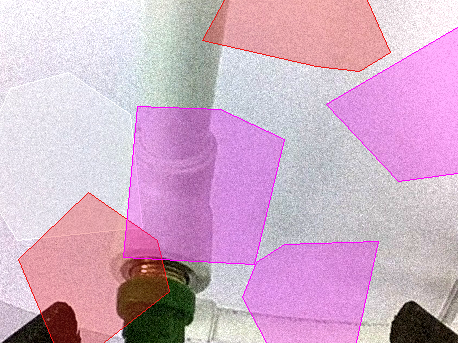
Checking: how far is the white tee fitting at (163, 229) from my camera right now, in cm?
about 12.9 cm
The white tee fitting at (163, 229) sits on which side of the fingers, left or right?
left
